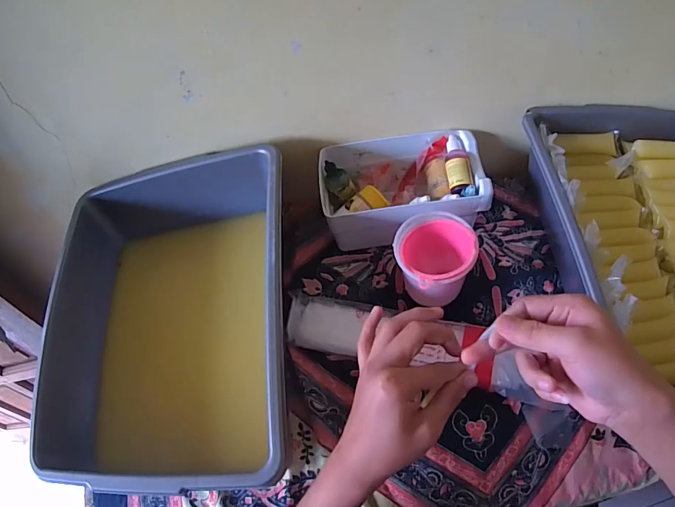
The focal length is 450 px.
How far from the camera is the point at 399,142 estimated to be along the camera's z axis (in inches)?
21.72

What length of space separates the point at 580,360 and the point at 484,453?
0.719 feet

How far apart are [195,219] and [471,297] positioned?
383mm

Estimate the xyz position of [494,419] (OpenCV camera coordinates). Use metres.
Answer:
(0.167, 0.178, 0.434)

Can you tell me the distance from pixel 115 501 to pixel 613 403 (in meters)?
0.54

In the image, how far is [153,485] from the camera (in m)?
0.33

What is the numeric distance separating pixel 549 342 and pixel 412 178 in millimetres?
376

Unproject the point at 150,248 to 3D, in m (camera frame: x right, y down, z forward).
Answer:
(-0.276, -0.013, 0.613)

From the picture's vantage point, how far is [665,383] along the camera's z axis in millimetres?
233

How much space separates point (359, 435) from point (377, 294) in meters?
0.25

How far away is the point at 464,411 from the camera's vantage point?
0.45 m

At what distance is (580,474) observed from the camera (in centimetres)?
37.9

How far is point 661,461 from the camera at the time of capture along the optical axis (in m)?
0.24

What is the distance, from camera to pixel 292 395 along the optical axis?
18.61 inches

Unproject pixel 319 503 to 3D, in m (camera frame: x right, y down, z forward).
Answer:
(-0.018, 0.192, 0.306)

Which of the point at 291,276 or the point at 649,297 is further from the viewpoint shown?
the point at 291,276

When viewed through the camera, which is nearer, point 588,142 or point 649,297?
point 649,297

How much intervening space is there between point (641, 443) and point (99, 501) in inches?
23.09

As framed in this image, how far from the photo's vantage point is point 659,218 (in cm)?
46.3

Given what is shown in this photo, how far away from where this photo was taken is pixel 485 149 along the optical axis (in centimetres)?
62.2
